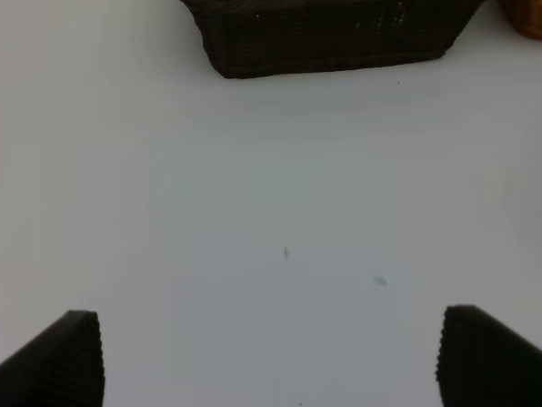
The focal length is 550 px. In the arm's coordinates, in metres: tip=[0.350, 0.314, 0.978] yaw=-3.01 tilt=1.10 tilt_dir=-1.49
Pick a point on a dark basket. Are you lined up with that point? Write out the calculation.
Dark basket: at (341, 39)
Spot straight below the gripper: below the image
Error right in the image ≈ 0.086 m
Error up in the image ≈ 0.341 m
Image right, in the arm's axes = (cos(yaw), sin(yaw)) = (cos(-3.01), sin(-3.01)) = (-0.991, -0.131)
Image up, in the arm's axes = (-sin(yaw), cos(yaw)) = (0.131, -0.991)
Move = error right * image right + error up * image up = 0.086 * (-0.991, -0.131) + 0.341 * (0.131, -0.991) = (-0.041, -0.349) m
Goal = tip + move = (0.350, 0.314) + (-0.041, -0.349) = (0.309, -0.035) m
Distance to move = sqrt((-0.041)^2 + (-0.349)^2) = 0.351 m
Lined up (within 0.02 m)? 0.351 >= 0.02, so no
